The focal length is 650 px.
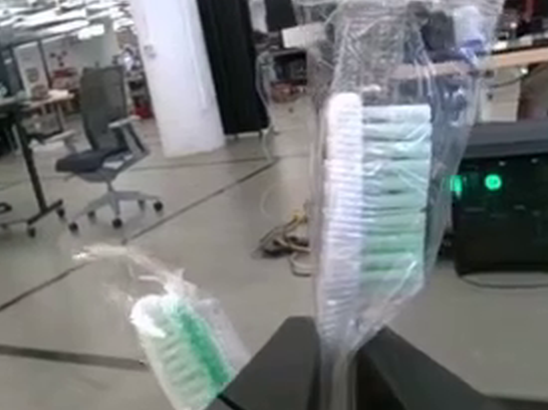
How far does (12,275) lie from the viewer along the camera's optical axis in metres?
3.870

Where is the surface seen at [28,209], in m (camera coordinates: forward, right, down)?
(5.207, -1.972, 0.046)

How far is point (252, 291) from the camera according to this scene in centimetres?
295.9

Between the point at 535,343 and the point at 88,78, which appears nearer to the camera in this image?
the point at 535,343

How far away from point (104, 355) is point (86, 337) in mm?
230

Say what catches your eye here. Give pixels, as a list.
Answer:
- green-bristled toothbrush [369, 190]

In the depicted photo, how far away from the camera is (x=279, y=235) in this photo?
3.586 m

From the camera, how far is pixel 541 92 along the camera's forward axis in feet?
8.998

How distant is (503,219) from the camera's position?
2604mm

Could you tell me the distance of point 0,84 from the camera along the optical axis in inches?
187.62

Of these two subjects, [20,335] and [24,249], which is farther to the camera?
[24,249]

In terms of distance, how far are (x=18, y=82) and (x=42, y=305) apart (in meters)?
2.303

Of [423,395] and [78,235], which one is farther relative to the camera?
[78,235]

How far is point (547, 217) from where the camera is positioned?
251.4 centimetres

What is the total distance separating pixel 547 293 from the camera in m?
2.385

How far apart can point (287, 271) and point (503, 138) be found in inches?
45.64

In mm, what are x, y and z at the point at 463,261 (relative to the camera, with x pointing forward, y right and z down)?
(2731, 799, 243)

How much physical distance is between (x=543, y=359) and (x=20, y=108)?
4142 millimetres
